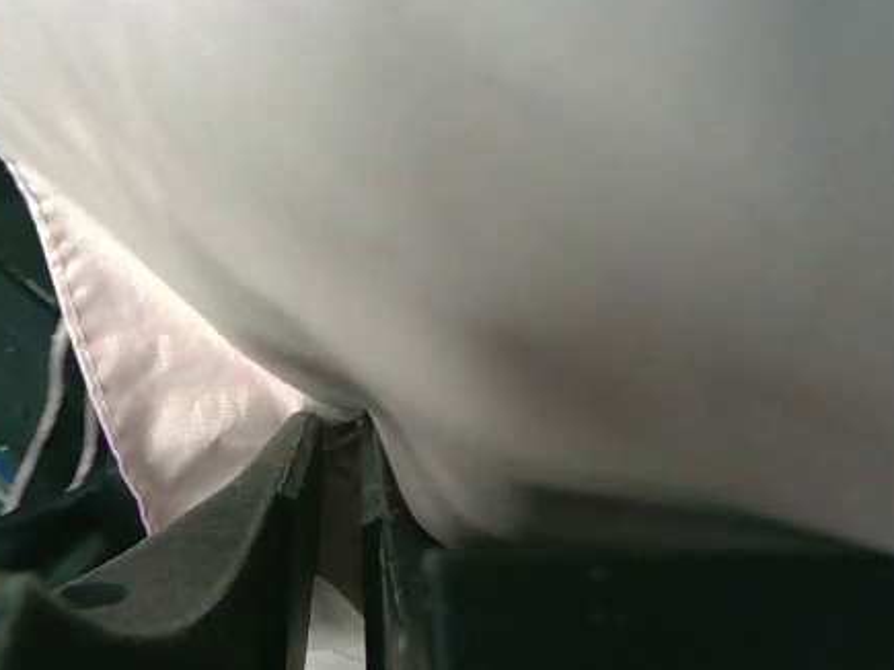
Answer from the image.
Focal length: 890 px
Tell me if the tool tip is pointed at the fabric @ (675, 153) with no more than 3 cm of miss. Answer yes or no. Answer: no
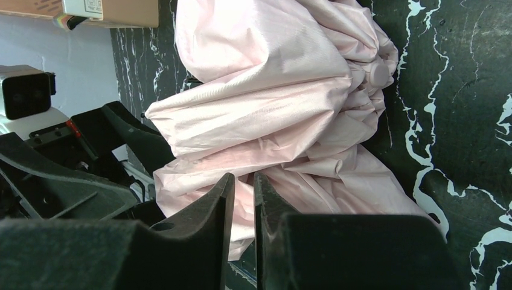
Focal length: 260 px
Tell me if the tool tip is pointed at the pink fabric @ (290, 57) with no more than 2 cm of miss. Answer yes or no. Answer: no
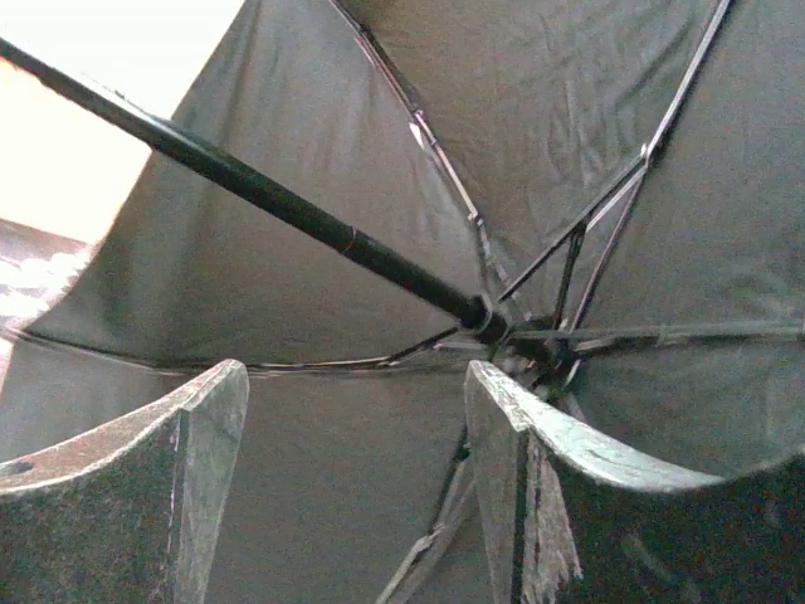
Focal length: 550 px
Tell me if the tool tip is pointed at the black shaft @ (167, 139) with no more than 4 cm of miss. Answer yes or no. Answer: no
